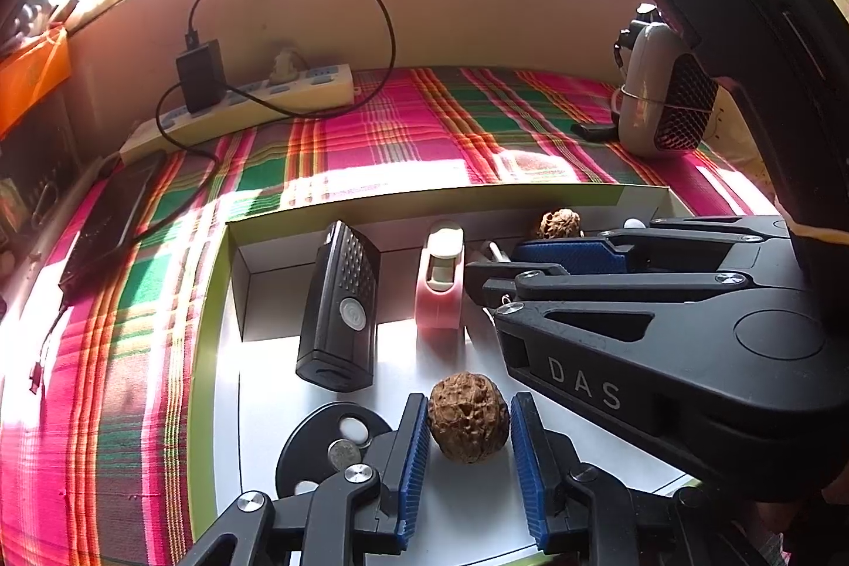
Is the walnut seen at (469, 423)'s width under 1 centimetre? No
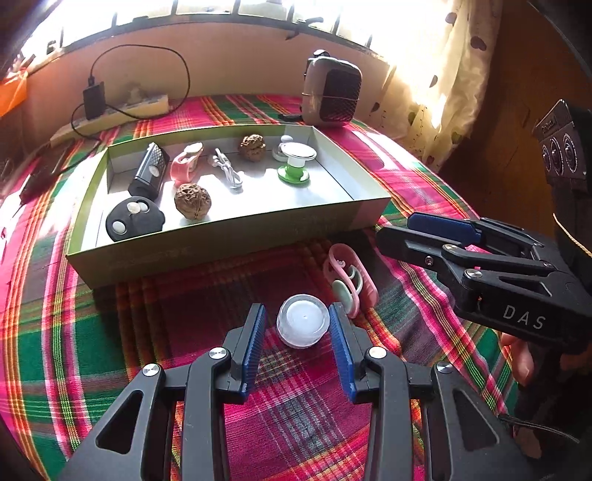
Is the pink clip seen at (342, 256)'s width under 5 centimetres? Yes
